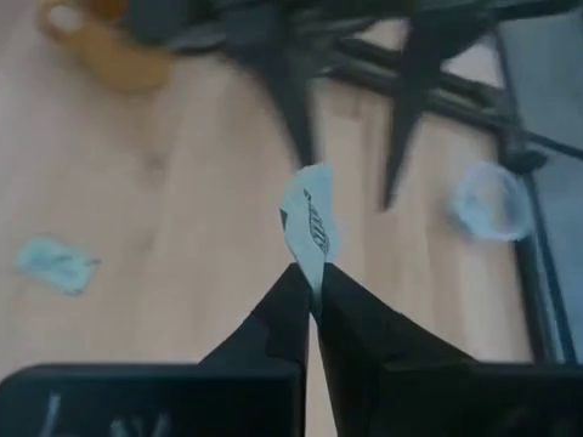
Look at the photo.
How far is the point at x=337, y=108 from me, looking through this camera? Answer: around 0.533 metres
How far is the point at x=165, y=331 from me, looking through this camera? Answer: around 0.349 metres
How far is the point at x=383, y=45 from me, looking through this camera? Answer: around 0.587 metres
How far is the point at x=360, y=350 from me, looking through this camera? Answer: around 0.065 metres
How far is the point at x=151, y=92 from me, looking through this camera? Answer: around 0.427 metres
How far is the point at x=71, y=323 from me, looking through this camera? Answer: around 0.320 metres
